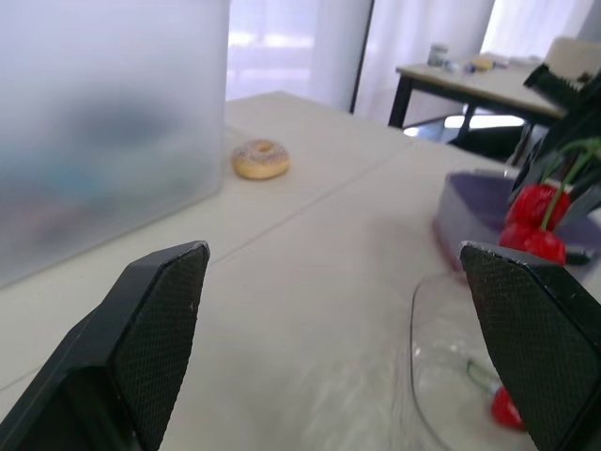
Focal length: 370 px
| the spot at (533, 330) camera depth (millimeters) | 71 |
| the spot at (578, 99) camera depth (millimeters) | 180 |
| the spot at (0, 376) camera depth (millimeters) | 250 |
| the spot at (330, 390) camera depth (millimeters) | 266 |
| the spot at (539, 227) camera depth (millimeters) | 167 |
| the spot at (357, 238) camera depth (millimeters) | 433 |
